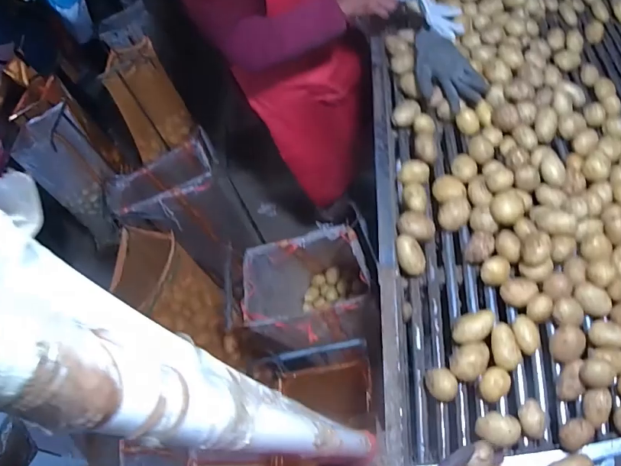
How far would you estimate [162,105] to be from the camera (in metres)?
1.932

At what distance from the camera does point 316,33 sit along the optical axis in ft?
2.942

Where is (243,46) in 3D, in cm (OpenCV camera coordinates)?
(-13.9, -36.7, 87.8)

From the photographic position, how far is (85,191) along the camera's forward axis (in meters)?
1.731

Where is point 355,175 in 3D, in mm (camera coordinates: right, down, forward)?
(131, -168, 1377)

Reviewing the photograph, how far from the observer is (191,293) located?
4.226ft

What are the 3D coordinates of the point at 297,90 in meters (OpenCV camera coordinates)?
(-0.038, -0.357, 1.146)

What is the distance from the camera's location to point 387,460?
23.09 inches

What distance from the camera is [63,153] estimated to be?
5.235 feet

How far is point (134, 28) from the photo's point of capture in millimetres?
1864

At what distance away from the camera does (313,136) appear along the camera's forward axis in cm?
125.6

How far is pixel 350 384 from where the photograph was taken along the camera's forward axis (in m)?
1.263
